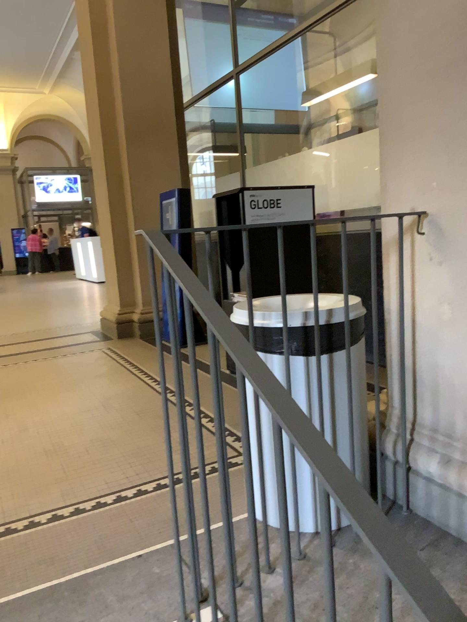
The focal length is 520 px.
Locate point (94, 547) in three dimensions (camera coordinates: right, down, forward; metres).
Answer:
(-0.45, 0.77, 1.69)

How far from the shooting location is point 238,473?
2.09m

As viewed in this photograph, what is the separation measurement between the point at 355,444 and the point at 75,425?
1711 millimetres

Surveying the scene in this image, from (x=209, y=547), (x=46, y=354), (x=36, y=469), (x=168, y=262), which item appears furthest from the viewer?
(x=46, y=354)

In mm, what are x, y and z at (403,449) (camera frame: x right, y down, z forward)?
(591, 490, 1817)

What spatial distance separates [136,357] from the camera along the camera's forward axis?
451 centimetres

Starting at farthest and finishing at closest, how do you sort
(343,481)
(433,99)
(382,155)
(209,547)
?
1. (382,155)
2. (433,99)
3. (209,547)
4. (343,481)

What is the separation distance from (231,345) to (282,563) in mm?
542

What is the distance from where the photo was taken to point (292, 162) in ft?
14.5

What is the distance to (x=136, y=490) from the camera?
2041mm

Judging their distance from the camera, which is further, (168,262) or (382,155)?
(382,155)

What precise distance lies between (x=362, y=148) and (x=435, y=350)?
2370 mm

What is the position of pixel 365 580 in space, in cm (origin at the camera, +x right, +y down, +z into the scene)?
(37, 76, 146)

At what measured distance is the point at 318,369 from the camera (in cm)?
163

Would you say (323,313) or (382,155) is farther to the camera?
(382,155)

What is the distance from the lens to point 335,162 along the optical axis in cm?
383

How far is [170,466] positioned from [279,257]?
1930mm

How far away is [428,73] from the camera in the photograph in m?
1.57

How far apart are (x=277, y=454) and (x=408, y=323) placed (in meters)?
0.66

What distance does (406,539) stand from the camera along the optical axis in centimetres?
159

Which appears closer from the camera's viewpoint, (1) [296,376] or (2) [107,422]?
(1) [296,376]

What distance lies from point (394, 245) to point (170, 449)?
1040 millimetres

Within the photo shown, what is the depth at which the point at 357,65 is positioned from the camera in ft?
12.5
